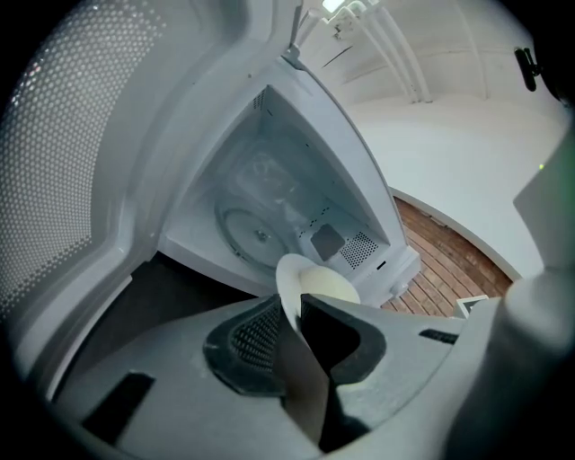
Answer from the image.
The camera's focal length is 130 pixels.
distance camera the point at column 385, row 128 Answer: The point at column 385, row 128 sits about 1.093 metres away.
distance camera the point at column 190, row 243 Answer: The point at column 190, row 243 sits about 0.142 metres away.
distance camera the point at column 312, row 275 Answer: The point at column 312, row 275 sits about 0.145 metres away.
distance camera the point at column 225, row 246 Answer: The point at column 225, row 246 sits about 0.188 metres away.
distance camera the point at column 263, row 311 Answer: The point at column 263, row 311 sits about 0.081 metres away.
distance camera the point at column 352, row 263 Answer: The point at column 352, row 263 sits about 0.251 metres away.
